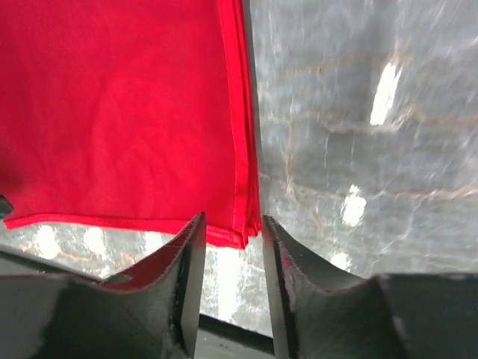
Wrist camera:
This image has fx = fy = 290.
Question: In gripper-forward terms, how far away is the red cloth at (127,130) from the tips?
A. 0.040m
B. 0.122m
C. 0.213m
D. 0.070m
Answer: D

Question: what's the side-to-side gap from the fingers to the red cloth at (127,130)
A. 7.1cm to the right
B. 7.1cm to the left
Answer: B

